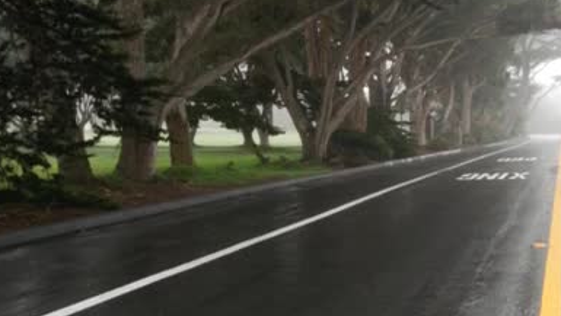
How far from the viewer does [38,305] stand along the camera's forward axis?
6650 mm

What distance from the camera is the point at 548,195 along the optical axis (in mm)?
15262

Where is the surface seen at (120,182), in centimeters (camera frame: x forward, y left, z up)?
(1718, 357, -55)

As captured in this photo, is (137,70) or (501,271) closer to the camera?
(501,271)

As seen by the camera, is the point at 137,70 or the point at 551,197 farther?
the point at 137,70

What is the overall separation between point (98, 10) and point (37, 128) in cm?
246

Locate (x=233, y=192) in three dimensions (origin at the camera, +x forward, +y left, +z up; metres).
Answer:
(17.39, 1.06, -0.80)

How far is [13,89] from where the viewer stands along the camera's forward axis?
41.2 ft

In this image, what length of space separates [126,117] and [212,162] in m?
19.0

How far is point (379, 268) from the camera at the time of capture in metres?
7.76

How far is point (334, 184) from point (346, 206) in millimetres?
6395

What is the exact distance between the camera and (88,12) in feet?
39.1

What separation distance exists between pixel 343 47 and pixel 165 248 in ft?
61.7

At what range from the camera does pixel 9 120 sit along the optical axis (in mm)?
12405

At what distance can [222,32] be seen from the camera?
25643 millimetres

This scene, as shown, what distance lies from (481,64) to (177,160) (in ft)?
79.9

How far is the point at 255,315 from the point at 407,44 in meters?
26.5

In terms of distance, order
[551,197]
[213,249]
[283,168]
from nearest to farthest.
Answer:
[213,249]
[551,197]
[283,168]

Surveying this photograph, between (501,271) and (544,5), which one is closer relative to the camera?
(501,271)

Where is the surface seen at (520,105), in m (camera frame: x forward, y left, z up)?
(76.79, -24.89, 5.43)

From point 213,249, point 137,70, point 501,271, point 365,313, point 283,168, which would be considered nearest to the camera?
point 365,313

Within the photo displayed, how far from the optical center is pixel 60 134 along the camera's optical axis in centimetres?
1289

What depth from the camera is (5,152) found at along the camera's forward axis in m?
12.1
